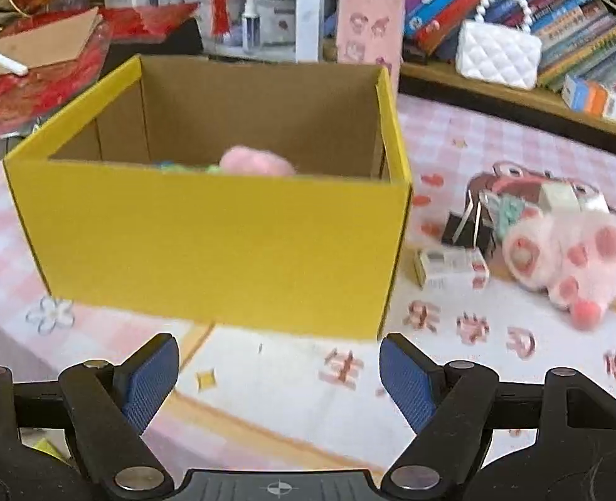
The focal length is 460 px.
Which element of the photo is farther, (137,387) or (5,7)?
(5,7)

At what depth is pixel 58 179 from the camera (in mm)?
239

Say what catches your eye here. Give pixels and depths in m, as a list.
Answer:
- pink plush pig [569, 259]: 0.297 m
- bookshelves [576, 2]: 0.541 m
- dark binder clip [466, 225]: 0.378 m
- little white carton [450, 267]: 0.340 m

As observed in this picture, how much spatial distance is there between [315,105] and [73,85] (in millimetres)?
413

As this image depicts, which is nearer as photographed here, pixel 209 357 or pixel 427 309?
pixel 209 357

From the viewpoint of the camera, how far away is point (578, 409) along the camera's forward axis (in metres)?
0.077

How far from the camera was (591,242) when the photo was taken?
0.941ft

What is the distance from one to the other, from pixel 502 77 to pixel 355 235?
1.674 ft

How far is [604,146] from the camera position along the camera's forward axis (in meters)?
0.611

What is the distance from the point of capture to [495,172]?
1.612 ft

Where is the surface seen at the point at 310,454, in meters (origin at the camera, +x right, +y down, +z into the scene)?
(0.003, 0.110, 0.236)

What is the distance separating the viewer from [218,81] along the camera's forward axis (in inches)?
15.96

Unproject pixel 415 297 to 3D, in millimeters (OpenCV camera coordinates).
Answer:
(78, 34, 334)

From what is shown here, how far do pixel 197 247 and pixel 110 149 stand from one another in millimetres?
179

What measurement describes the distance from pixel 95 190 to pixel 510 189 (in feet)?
1.321

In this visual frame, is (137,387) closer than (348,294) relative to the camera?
Yes

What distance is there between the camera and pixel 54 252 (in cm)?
27.7

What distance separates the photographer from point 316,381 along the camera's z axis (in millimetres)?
273
